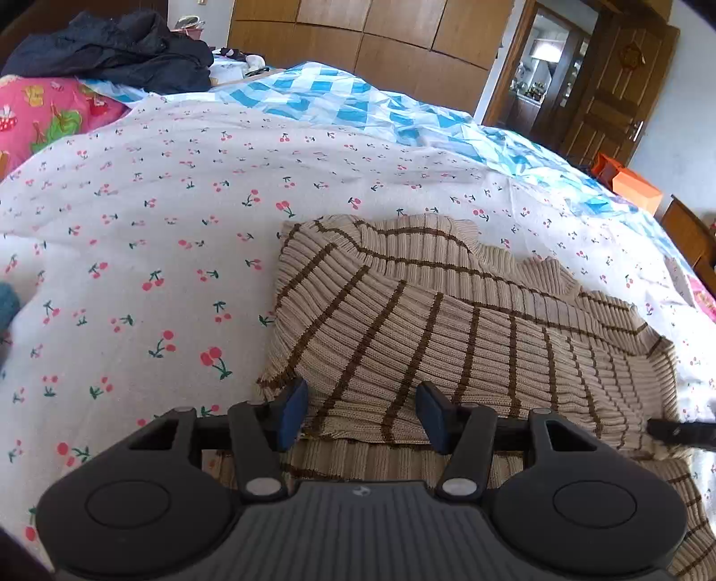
[INFO] depth to the orange box at x=631, y=183: 839 millimetres
[INFO] the cherry-print sheet at x=157, y=224/the surface at x=331, y=46 farther from lens: The surface at x=331, y=46
[INFO] straight-line distance the orange box at x=631, y=183 to the cherry-print sheet at x=157, y=224: 1355 millimetres
[INFO] depth offset the surface at x=451, y=55 relative to the surface at x=296, y=201: 1289 millimetres
[INFO] the surface at x=476, y=103 distance from the surface at x=639, y=336: 2135 millimetres
